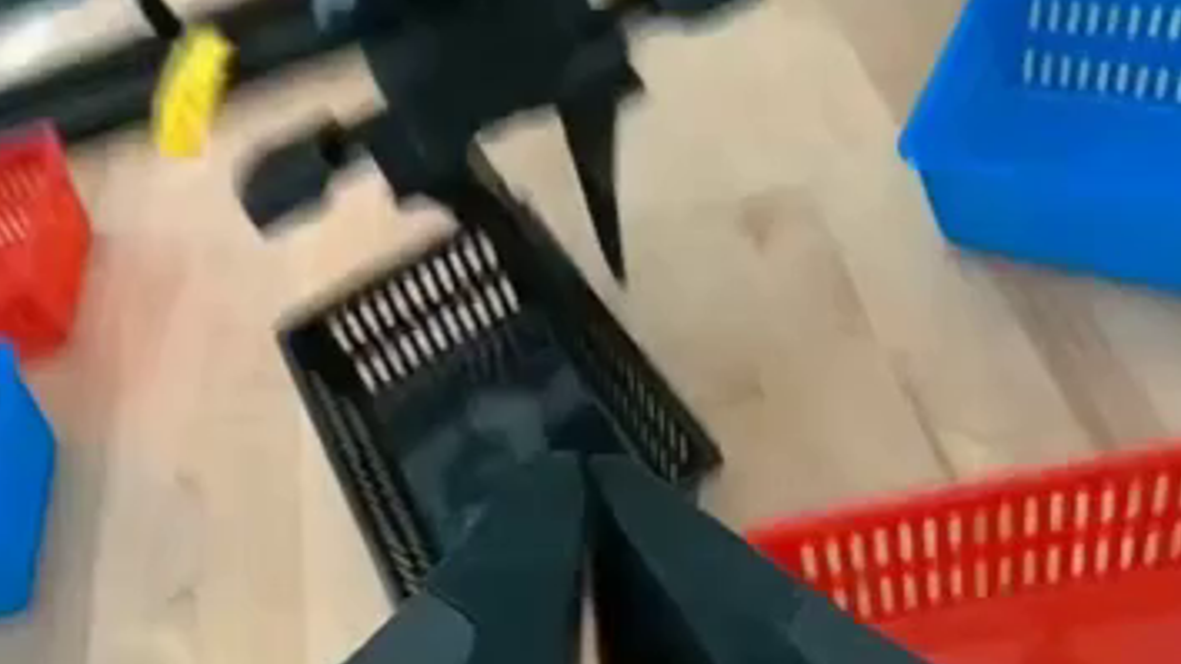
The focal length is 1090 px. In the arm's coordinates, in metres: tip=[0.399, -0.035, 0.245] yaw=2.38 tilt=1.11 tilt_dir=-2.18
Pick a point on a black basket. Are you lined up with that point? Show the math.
Black basket: at (468, 368)
Going straight down, the gripper lands: below the picture
Error right in the picture ~ -0.094 m
Error up in the picture ~ 0.234 m
Picture right, in the arm's axes = (cos(yaw), sin(yaw)) = (cos(2.38), sin(2.38)) = (-0.724, 0.690)
Picture up, in the arm's axes = (-sin(yaw), cos(yaw)) = (-0.690, -0.724)
Move = error right * picture right + error up * picture up = -0.094 * (-0.724, 0.690) + 0.234 * (-0.690, -0.724) = (-0.093, -0.234) m
Target = tip + move = (0.399, -0.035) + (-0.093, -0.234) = (0.306, -0.269) m
Distance to move = sqrt((-0.093)**2 + (-0.234)**2) = 0.252 m
Lined up (within 0.02 m)? 0.252 >= 0.02, so no
